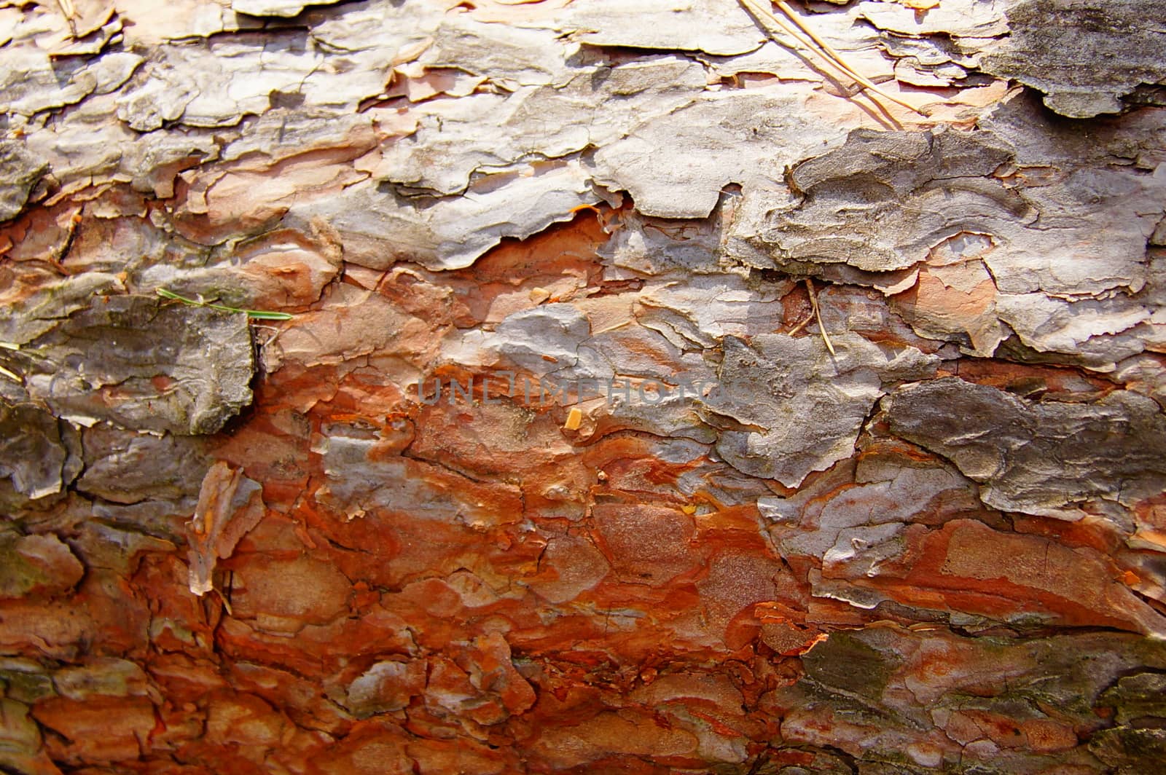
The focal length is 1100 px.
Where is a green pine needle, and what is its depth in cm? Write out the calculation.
Pixel: (225, 308)
Opposite edges: (157, 294), (289, 320)
Apparent size = sqrt((289 - 157)^2 + (320 - 294)^2) = 135 px
True size ≈ 4.2 cm
Distance from the camera = focal length * true size / apparent size = 1100 * 4.2 / 135 = 34.2 cm
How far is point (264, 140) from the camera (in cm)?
35.0
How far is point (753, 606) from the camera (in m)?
0.336
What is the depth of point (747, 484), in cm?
32.5
